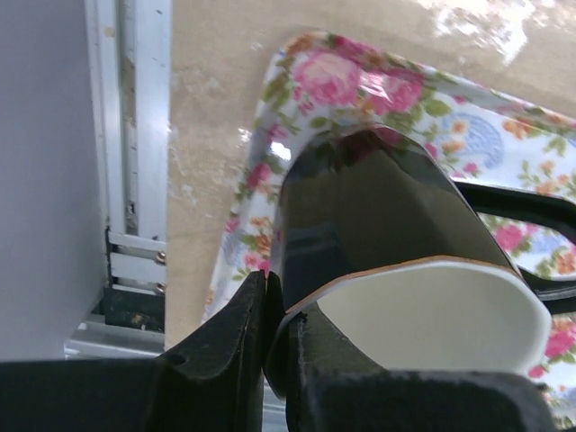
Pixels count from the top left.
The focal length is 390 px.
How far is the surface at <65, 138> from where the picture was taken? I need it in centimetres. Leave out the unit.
21.5
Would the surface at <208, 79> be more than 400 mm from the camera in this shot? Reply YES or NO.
NO
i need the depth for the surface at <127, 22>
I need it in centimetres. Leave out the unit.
19.4
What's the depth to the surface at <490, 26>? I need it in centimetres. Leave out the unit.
17.1
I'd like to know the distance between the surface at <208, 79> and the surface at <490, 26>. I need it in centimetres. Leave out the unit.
13.4
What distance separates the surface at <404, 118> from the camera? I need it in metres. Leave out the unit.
0.190
